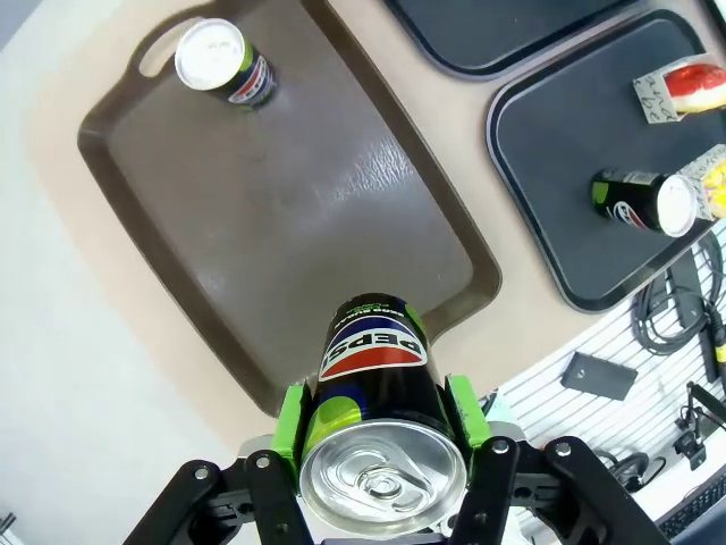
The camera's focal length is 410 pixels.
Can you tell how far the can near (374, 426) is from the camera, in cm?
10.5 cm.
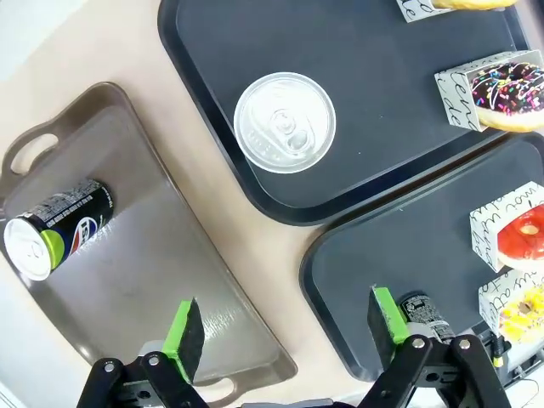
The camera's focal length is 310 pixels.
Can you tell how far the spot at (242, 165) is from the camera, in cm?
27.4 cm.
